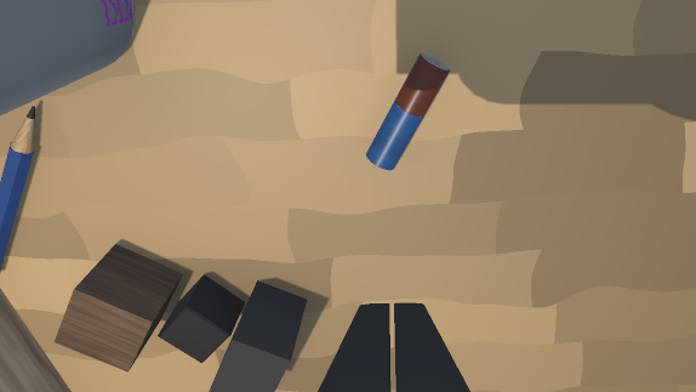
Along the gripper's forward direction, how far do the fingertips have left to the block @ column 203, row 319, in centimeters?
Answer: Still 9.2 centimeters.
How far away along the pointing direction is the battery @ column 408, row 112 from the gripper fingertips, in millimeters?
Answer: Around 101 millimeters forward.
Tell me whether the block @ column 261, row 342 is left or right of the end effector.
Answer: Hmm, left.
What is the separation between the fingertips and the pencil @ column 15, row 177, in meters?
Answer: It's 0.205 meters.
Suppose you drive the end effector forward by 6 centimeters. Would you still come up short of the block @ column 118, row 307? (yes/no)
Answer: yes
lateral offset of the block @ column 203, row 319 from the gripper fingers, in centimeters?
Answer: Roughly 8.9 centimeters to the left.
